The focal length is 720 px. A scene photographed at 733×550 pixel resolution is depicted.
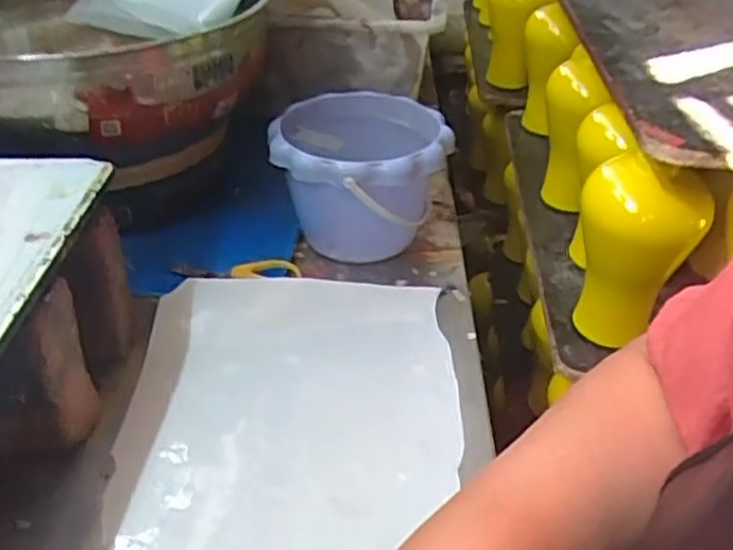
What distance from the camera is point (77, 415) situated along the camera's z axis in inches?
18.11

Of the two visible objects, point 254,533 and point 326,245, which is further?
point 326,245

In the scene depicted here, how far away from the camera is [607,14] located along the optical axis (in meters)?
0.769

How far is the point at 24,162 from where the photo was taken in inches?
20.27

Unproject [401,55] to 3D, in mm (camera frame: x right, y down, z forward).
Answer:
(39, -247, 809)

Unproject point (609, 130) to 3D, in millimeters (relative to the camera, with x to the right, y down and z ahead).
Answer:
(234, -140, 691)

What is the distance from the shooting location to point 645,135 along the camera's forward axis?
52.2 centimetres

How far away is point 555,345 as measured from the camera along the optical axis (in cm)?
67.2

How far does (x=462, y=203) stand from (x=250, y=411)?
0.992m

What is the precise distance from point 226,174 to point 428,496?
1.235 feet

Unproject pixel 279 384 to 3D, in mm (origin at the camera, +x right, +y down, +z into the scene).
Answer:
(-63, 80, 523)

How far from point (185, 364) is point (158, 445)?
2.83 inches

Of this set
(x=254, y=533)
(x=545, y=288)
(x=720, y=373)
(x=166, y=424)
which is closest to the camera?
(x=720, y=373)

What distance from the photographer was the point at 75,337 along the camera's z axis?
1.493 feet

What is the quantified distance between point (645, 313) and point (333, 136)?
12.75 inches

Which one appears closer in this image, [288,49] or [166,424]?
[166,424]

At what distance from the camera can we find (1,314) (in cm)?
38.1

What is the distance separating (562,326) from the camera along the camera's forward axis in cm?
69.4

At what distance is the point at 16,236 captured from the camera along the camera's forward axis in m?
0.436

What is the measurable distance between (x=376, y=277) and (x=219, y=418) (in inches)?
7.95

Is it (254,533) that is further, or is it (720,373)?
(254,533)

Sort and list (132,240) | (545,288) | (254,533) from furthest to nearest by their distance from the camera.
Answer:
(545,288) → (132,240) → (254,533)

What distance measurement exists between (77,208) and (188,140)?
177 millimetres
